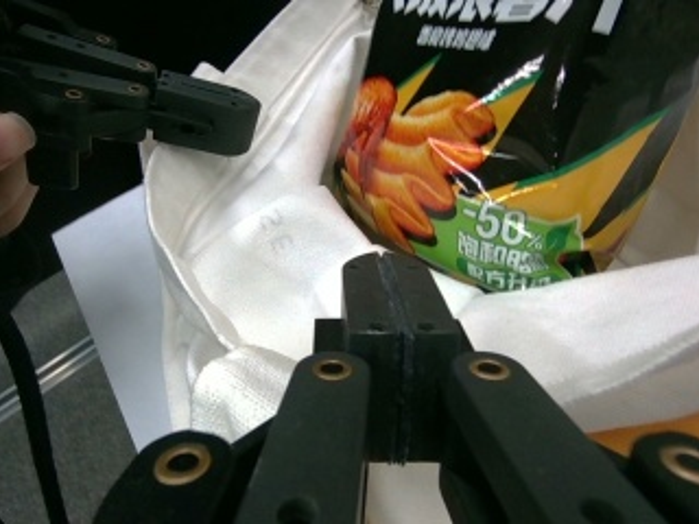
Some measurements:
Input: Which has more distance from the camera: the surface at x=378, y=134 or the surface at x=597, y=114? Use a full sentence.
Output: Depth comparison of the surface at x=597, y=114 and the surface at x=378, y=134: the farther is the surface at x=378, y=134.
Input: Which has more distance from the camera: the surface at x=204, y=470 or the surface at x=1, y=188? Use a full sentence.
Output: Depth comparison of the surface at x=1, y=188 and the surface at x=204, y=470: the farther is the surface at x=1, y=188.
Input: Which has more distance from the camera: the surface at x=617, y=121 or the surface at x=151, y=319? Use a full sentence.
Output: Depth comparison of the surface at x=151, y=319 and the surface at x=617, y=121: the farther is the surface at x=151, y=319.
